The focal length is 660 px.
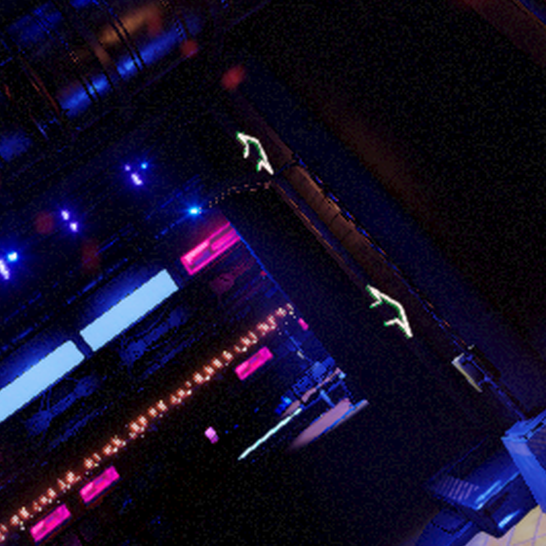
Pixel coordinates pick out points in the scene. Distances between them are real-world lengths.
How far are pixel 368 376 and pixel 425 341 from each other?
10.3 m

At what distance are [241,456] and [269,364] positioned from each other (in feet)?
21.3

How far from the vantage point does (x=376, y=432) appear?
21845mm

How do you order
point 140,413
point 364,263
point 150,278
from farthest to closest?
point 140,413 → point 150,278 → point 364,263

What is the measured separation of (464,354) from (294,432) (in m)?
24.7

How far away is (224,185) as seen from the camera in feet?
34.3

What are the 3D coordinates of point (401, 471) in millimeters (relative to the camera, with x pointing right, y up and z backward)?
(2566, -4129, -16877)

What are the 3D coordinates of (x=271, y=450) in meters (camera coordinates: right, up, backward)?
(-0.47, -7.96, -34.23)

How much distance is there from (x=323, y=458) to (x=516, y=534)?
13102 millimetres

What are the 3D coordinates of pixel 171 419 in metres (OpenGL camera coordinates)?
(-6.59, -8.72, -43.02)

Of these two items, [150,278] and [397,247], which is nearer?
[397,247]

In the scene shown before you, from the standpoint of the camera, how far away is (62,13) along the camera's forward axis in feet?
23.5

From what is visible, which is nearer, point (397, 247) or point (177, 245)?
point (397, 247)

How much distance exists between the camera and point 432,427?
59.9ft

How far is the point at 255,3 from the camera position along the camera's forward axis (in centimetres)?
847

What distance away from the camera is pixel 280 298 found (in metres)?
44.5

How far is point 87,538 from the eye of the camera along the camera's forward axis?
137 feet

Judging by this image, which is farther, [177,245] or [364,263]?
[177,245]

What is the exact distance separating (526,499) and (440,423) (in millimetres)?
6950

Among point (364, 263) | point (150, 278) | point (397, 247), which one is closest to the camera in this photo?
point (397, 247)

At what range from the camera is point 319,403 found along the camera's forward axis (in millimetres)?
37492

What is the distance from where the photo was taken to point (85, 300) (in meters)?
28.2

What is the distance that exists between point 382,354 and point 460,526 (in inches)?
336
